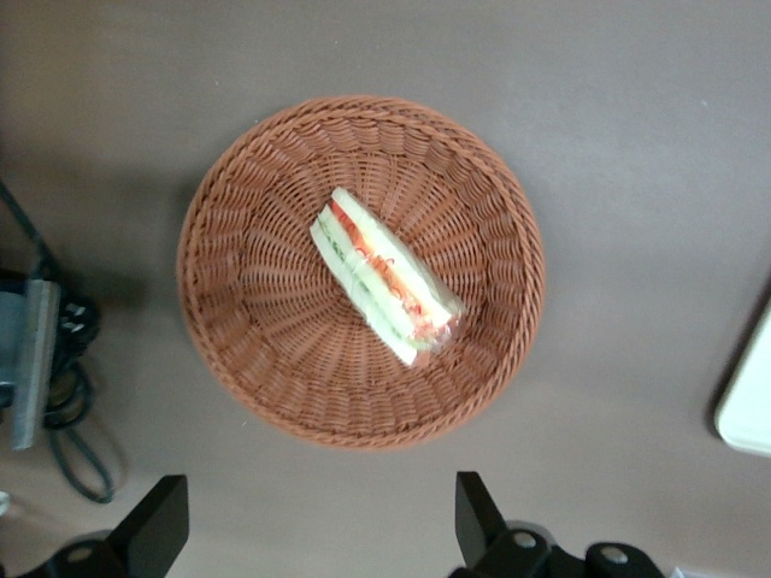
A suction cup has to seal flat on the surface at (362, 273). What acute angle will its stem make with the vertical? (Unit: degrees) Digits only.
43
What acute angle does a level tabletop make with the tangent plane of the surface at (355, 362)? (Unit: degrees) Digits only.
4
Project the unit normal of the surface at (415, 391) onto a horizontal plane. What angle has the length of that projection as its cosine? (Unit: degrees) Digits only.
36
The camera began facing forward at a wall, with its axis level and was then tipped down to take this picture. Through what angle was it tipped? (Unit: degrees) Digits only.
74
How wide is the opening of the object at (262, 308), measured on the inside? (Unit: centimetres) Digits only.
27
